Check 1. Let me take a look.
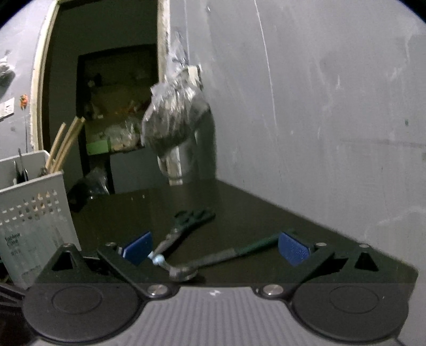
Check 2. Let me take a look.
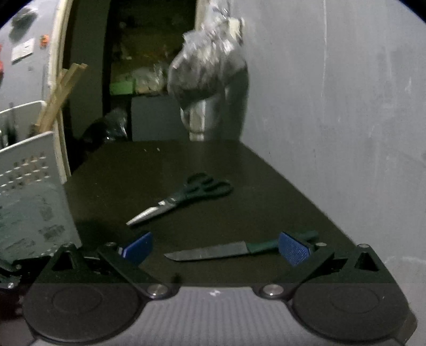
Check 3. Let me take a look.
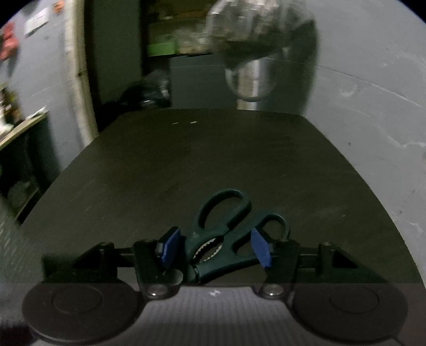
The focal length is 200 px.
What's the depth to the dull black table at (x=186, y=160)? 262 mm
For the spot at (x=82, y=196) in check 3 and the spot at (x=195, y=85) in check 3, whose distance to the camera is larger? the spot at (x=195, y=85) in check 3
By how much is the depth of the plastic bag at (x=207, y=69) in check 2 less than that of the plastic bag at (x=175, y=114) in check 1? 107 mm
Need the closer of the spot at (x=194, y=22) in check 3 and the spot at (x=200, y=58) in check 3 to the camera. the spot at (x=200, y=58) in check 3
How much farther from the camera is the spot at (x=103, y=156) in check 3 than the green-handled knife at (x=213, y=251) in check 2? 67 mm
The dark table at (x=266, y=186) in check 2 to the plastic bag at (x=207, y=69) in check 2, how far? 378 mm
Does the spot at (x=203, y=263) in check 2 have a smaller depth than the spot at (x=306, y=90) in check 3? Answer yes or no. yes
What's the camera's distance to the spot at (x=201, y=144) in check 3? 299 mm
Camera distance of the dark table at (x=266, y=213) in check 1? 369 mm
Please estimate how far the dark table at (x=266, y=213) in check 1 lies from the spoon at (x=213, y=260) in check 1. 171 mm
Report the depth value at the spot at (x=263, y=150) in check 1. 437 mm
